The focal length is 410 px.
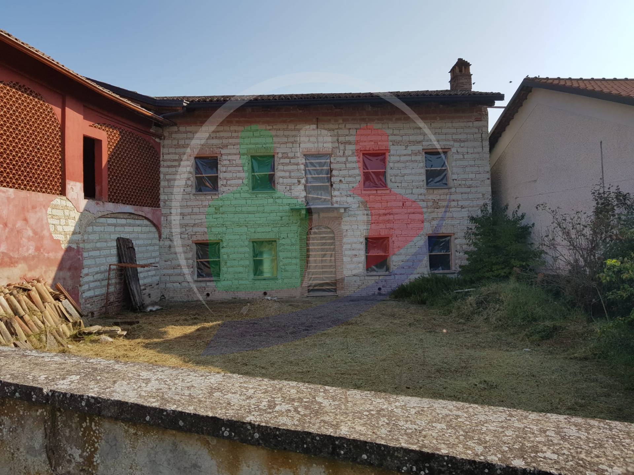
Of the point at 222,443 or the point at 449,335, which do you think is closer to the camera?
the point at 222,443

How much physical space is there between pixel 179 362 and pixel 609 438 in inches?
236

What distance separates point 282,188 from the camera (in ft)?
44.5

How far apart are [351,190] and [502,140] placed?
5.45 meters

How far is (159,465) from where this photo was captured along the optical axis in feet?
5.33

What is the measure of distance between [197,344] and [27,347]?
271 centimetres

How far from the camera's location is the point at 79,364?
2223 mm

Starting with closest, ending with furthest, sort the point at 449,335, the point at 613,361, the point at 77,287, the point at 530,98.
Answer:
1. the point at 613,361
2. the point at 449,335
3. the point at 77,287
4. the point at 530,98

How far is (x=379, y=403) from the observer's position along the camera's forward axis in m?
1.72

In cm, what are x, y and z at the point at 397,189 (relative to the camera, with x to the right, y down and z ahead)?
(267, -161, 1365)

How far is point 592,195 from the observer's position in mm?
9180

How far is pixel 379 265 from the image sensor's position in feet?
45.2

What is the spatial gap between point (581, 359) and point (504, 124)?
31.5 feet

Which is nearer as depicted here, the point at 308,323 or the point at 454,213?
the point at 308,323

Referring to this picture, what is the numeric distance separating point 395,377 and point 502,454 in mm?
4425

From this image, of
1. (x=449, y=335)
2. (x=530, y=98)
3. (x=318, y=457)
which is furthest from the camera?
(x=530, y=98)

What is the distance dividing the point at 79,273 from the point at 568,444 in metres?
10.5

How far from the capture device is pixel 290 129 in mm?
13664

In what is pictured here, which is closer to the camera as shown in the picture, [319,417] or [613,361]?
[319,417]

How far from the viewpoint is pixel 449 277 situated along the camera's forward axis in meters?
12.6

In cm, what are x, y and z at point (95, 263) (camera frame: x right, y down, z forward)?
(-552, 65, 1023)

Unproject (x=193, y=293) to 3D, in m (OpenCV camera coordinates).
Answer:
(-4.01, 1.81, 13.39)

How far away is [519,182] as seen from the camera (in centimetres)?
1267
